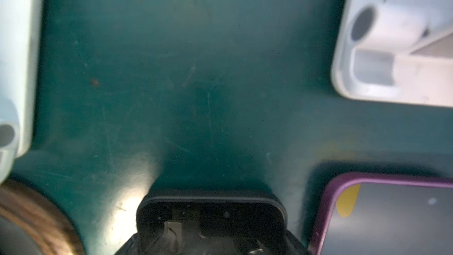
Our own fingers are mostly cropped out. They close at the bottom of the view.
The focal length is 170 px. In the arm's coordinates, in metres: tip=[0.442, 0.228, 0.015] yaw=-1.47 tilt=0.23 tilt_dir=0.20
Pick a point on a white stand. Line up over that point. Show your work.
White stand: pixel (399, 67)
Spot straight below the gripper: (204, 242)
Error right in the image ≈ 0.070 m
Error up in the image ≈ 0.080 m
Image right, in the arm's axes = (cos(yaw), sin(yaw)) = (cos(-1.47), sin(-1.47)) = (0.101, -0.995)
Image up, in the arm's axes = (-sin(yaw), cos(yaw)) = (0.995, 0.101)
Move = error right · image right + error up · image up = 0.070 · (0.101, -0.995) + 0.080 · (0.995, 0.101) = (0.087, -0.062) m
Goal = tip + move = (0.442, 0.228) + (0.087, -0.062) = (0.529, 0.166) m
Distance to move = √(0.087² + (-0.062)²) = 0.107 m
Lined up already (within 0.02 m)? 0.107 ≥ 0.02, so no
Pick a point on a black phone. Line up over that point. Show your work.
Black phone: pixel (211, 227)
Spot straight below the gripper: (204, 242)
Error right in the image ≈ 0.003 m
Error up in the image ≈ 0.015 m
Image right, in the arm's axes = (cos(yaw), sin(yaw)) = (cos(-1.47), sin(-1.47)) = (0.101, -0.995)
Image up, in the arm's axes = (-sin(yaw), cos(yaw)) = (0.995, 0.101)
Move = error right · image right + error up · image up = 0.003 · (0.101, -0.995) + 0.015 · (0.995, 0.101) = (0.015, -0.001) m
Goal = tip + move = (0.442, 0.228) + (0.015, -0.001) = (0.457, 0.227) m
Distance to move = √(0.015² + (-0.001)²) = 0.015 m
Lined up already (within 0.02 m)? 0.015 < 0.02, so yes
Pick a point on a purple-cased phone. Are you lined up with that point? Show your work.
Purple-cased phone: pixel (386, 241)
Spot straight below the gripper: (204, 242)
Error right in the image ≈ 0.099 m
Error up in the image ≈ 0.000 m
Image right, in the arm's axes = (cos(yaw), sin(yaw)) = (cos(-1.47), sin(-1.47)) = (0.101, -0.995)
Image up, in the arm's axes = (-sin(yaw), cos(yaw)) = (0.995, 0.101)
Move = error right · image right + error up · image up = 0.099 · (0.101, -0.995) + 0.000 · (0.995, 0.101) = (0.010, -0.099) m
Goal = tip + move = (0.442, 0.228) + (0.010, -0.099) = (0.452, 0.129) m
Distance to move = √(0.010² + (-0.099)²) = 0.100 m
Lined up (within 0.02 m)? 0.100 ≥ 0.02, so no
